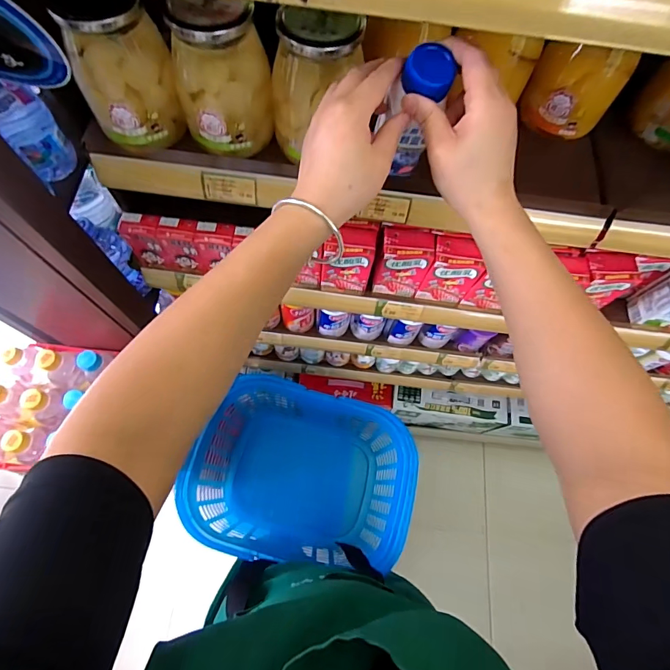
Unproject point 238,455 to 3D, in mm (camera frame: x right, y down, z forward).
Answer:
(-233, 291, 970)

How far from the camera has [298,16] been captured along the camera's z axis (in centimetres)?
35.2

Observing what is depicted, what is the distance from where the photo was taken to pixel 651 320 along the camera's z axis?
22.62 inches

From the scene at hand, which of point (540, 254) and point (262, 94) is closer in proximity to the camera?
point (540, 254)

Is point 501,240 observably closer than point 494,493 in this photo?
Yes

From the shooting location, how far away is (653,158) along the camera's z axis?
1.687 ft

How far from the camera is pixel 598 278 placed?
50.7 centimetres

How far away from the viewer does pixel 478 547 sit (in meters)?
1.40

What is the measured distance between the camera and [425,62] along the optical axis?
1.042ft

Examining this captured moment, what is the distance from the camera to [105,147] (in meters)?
0.46

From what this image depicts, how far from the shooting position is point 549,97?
1.494ft

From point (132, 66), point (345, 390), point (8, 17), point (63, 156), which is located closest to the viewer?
point (8, 17)

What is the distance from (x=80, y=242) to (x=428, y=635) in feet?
1.86

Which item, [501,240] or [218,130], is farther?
[218,130]

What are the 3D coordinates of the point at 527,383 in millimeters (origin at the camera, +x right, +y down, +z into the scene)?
(159, 40, 334)

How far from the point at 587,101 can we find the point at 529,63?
0.08 m

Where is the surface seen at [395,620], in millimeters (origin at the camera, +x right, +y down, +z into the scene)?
(33, 155, 219)

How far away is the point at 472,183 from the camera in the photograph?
1.024ft

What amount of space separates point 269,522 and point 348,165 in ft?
2.85

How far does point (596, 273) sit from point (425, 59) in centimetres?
35.0

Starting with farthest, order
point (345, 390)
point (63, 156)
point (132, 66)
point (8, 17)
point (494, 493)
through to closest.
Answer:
point (494, 493) → point (345, 390) → point (63, 156) → point (132, 66) → point (8, 17)

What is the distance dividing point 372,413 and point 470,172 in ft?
1.94

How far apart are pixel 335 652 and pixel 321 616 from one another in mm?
72
